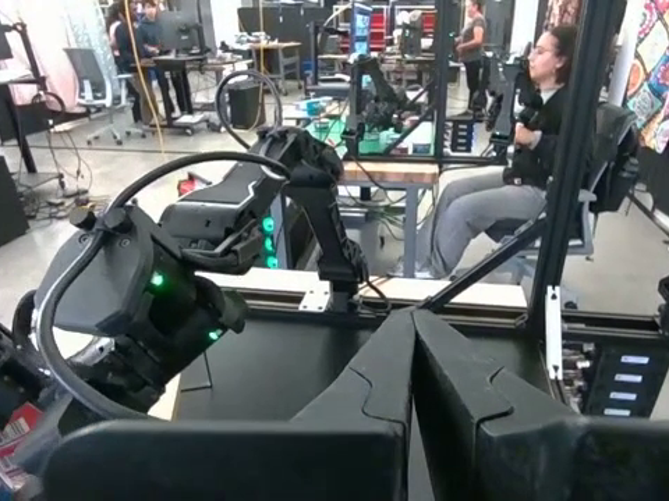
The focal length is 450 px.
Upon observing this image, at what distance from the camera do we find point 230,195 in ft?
1.264

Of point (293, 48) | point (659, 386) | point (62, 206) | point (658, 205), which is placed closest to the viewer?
point (659, 386)

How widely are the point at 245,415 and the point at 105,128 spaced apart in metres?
6.127

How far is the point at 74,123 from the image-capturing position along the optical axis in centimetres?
575.1

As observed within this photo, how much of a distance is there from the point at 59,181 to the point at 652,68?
5318 mm

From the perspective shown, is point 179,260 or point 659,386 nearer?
point 179,260

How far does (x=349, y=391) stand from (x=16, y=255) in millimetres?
3793

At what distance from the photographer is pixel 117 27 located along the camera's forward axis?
5057 mm

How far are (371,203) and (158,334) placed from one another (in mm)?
2624

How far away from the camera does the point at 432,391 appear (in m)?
0.080

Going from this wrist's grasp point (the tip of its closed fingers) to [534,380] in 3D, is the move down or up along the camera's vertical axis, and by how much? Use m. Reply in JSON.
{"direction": "down", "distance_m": 0.190}

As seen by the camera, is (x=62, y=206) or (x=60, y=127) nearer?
(x=62, y=206)

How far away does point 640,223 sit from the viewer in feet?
11.142

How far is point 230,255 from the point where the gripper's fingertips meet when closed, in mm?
254

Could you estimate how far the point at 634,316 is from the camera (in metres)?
0.809

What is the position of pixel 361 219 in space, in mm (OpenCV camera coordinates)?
(175, -193, 2797)

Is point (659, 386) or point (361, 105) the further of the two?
point (361, 105)

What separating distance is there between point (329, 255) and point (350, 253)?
3.7 cm

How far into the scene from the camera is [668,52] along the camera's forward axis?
10.758 feet

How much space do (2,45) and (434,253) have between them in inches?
156.87

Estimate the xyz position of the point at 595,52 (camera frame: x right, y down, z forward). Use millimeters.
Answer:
(352, -268, 577)

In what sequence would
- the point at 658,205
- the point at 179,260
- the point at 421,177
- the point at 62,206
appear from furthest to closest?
the point at 62,206 > the point at 658,205 > the point at 421,177 > the point at 179,260

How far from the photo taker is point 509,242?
0.741 meters

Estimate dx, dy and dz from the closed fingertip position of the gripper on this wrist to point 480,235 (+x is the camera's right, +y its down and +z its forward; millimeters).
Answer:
(770, -99, 2272)

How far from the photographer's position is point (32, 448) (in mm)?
286

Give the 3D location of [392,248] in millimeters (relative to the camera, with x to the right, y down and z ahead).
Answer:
(379, -13, 2898)

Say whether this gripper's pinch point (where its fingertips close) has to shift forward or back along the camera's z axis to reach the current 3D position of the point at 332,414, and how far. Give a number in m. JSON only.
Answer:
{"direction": "back", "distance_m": 0.048}
